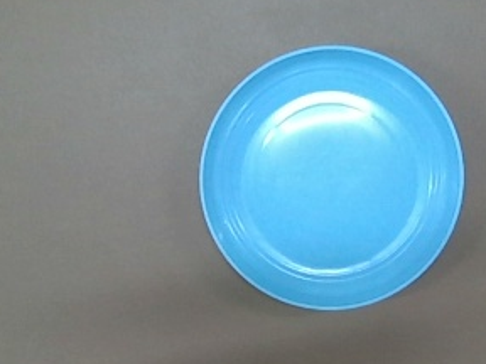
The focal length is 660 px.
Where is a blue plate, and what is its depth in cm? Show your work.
Pixel: (331, 174)
Endpoints: (332, 46), (332, 309)
Size in the image = 309 - 46 = 263 px
Physical size ≈ 19.7 cm
Distance = focal length * physical size / size in the image = 660 * 19.7 / 263 = 49.4 cm
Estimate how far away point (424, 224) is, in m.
0.505
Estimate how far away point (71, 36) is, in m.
0.490
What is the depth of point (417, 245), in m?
0.506
